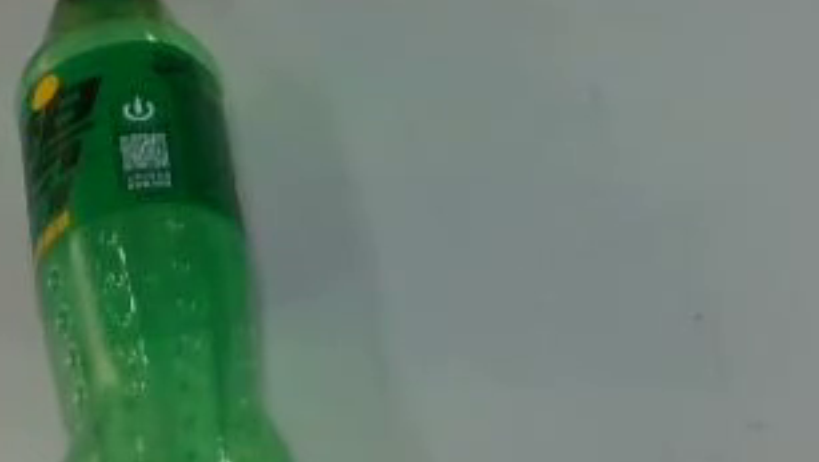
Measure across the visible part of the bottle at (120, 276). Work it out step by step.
Real size ≈ 5.4 cm
Endpoints: (39, 283), (247, 267)
Size in pixels = √((247 − 39)² + (283 − 267)²) = 209 px
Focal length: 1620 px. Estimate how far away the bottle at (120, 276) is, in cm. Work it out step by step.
Depth = focal length × real size / size in pixels = 1620 × 5.4 / 209 = 41.9 cm
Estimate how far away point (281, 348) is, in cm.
46.3
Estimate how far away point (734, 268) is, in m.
0.47
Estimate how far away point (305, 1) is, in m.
0.55
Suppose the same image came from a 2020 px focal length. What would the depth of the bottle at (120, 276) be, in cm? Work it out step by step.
Depth = focal length × real size / size in pixels = 2020 × 5.4 / 209 = 52.2 cm
